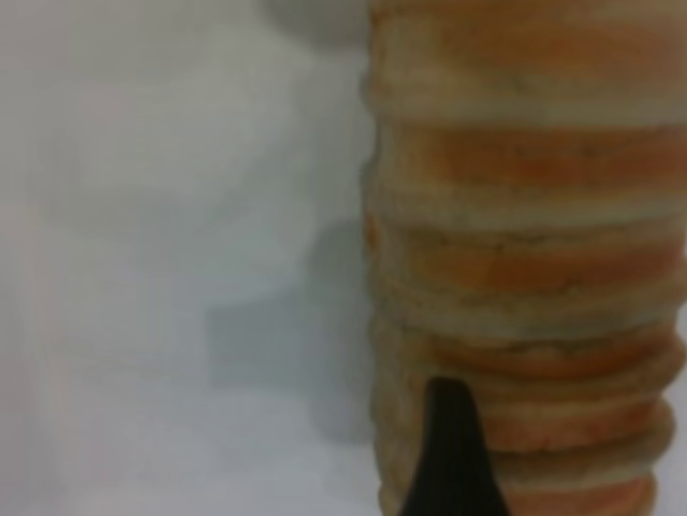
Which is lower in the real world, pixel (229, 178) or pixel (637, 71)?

pixel (229, 178)

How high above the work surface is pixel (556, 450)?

4.5 centimetres

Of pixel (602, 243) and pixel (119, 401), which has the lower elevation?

pixel (119, 401)

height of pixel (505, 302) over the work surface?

4.1 centimetres

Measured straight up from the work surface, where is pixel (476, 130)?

3.8 centimetres

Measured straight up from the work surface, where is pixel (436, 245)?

3.5 centimetres

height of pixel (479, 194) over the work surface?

3.9 centimetres

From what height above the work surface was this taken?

14.3 centimetres

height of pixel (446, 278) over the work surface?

3.7 centimetres

